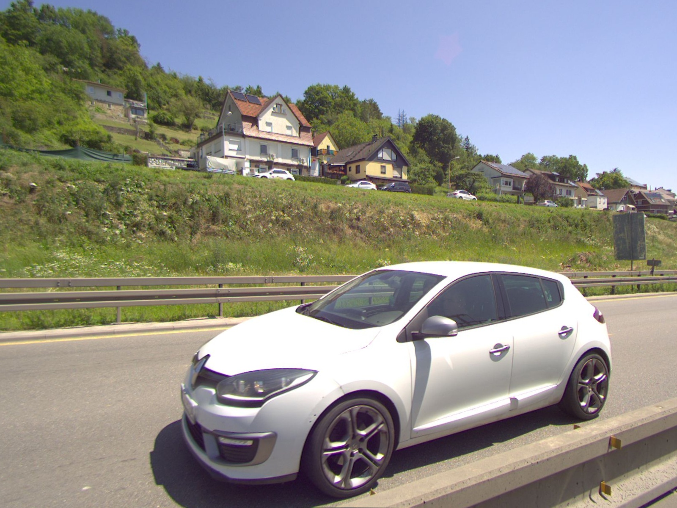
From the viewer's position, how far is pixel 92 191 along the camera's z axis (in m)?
20.5

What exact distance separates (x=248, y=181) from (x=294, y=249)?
9711 millimetres

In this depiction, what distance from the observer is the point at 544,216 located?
156 feet

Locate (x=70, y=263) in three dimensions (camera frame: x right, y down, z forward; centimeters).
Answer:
(-950, 32, 1512)

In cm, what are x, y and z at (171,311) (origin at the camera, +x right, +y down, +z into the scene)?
(-365, 120, 922)

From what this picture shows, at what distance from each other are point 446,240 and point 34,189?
26802mm

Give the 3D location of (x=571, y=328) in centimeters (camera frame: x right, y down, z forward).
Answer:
(214, 65, 376)

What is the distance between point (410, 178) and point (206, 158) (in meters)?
47.5

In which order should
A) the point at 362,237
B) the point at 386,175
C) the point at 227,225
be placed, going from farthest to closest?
the point at 386,175 > the point at 362,237 > the point at 227,225

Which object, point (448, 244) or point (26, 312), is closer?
point (26, 312)

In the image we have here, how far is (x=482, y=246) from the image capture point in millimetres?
35533

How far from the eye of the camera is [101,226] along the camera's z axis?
1937cm

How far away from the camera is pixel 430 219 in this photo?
1425 inches

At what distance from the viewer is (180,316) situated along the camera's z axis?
9118 mm

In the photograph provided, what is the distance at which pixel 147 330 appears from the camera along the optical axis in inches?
301

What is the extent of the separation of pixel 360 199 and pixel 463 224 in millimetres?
10485

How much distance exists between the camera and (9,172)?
65.8 ft

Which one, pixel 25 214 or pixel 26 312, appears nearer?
pixel 26 312

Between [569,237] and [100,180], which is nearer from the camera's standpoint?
[100,180]

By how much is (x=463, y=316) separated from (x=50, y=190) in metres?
21.8

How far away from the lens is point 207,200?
2457 centimetres

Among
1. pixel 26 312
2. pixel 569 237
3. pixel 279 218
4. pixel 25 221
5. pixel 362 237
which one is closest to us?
pixel 26 312

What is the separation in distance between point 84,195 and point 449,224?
28372 mm
